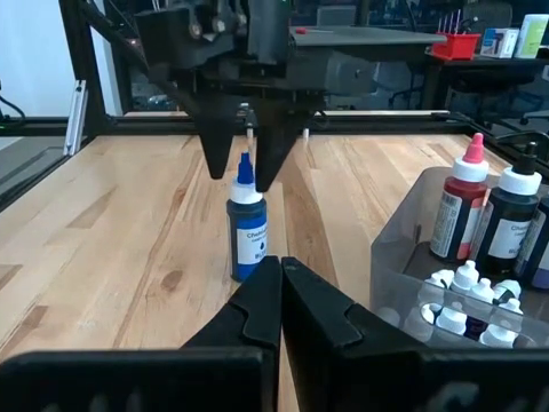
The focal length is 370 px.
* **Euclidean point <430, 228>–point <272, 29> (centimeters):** 26
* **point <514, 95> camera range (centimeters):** 329
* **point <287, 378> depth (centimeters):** 26
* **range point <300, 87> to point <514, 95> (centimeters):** 376
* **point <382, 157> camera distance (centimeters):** 63
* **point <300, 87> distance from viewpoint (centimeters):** 22
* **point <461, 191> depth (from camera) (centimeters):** 34
